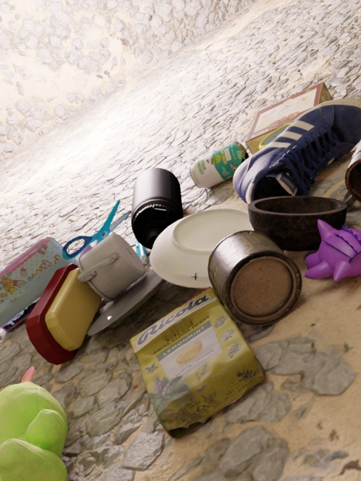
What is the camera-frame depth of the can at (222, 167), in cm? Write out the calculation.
Opposite edges: (192, 179), (247, 152)
True size across the line of sight ≈ 10.9 cm
Size in the image = √((247 - 192)² + (179 - 152)²) = 61 px
Focal length ≈ 650 px
Depth = focal length · true size / size in the image = 650 · 10.9 / 61 = 116.1 cm
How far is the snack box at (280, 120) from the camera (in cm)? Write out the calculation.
Opposite edges: (245, 141), (325, 85)
True size across the line of sight ≈ 18.0 cm
Size in the image = √((325 - 245)² + (141 - 85)²) = 98 px
Depth = focal length · true size / size in the image = 650 · 18.0 / 98 = 119.4 cm
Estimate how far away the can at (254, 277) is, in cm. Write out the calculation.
Opposite edges: (218, 243), (288, 313)
True size across the line of sight ≈ 11.2 cm
Size in the image = √((288 - 218)² + (313 - 243)²) = 99 px
Depth = focal length · true size / size in the image = 650 · 11.2 / 99 = 73.5 cm
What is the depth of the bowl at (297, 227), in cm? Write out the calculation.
Opposite edges: (249, 217), (346, 217)
True size across the line of sight ≈ 12.0 cm
Size in the image = 346 - 249 = 97 px
Depth = focal length · true size / size in the image = 650 · 12.0 / 97 = 80.4 cm
